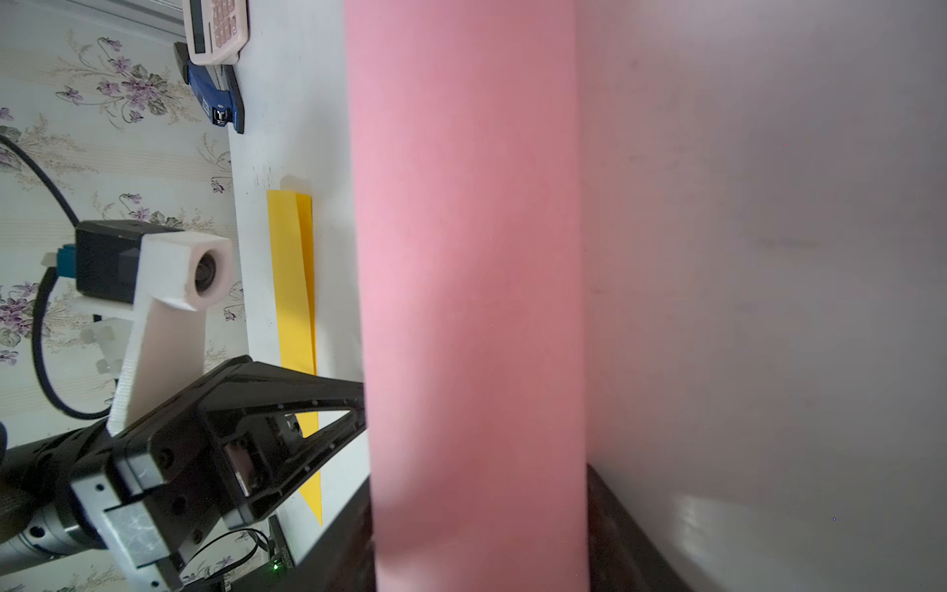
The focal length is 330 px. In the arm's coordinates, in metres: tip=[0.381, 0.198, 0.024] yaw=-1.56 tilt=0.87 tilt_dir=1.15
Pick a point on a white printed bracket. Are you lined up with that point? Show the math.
White printed bracket: at (164, 317)
Going straight down, the gripper lands at: (532, 448)
Error right in the image ≈ -0.140 m
Error up in the image ≈ 0.032 m
Image right, in the arm's axes = (cos(yaw), sin(yaw)) = (cos(-1.56), sin(-1.56)) = (0.011, -1.000)
Image up, in the arm's axes = (-sin(yaw), cos(yaw)) = (1.000, 0.011)
Move = error right × image right + error up × image up = -0.140 × (0.011, -1.000) + 0.032 × (1.000, 0.011) = (0.030, 0.140) m
Goal = tip + move = (0.381, 0.198) + (0.030, 0.140) = (0.411, 0.338) m
Distance to move = √(0.030² + 0.140²) = 0.143 m
Lined up (within 0.02 m)? 0.143 ≥ 0.02, so no
